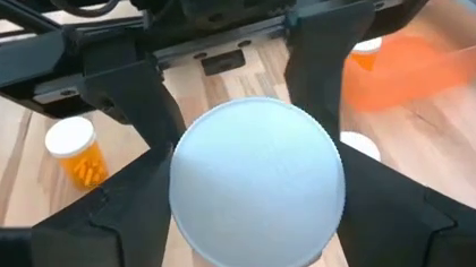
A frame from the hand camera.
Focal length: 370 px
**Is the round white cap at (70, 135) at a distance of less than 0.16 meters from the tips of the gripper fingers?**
No.

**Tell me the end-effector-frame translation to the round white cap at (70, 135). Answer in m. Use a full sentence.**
The gripper should go 0.148 meters to the left, 0.104 meters down and 0.214 meters forward.

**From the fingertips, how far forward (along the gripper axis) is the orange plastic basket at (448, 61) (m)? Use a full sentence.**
The forward offset of the orange plastic basket at (448, 61) from the gripper's fingertips along the tool axis is 0.297 meters.

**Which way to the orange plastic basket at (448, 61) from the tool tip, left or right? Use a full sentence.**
The orange plastic basket at (448, 61) lies to the gripper's right.

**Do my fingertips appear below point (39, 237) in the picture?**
No.

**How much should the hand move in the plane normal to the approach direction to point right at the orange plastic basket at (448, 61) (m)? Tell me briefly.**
You'd move 0.251 meters to the right and 0.055 meters down.

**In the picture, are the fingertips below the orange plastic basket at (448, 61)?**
Yes.

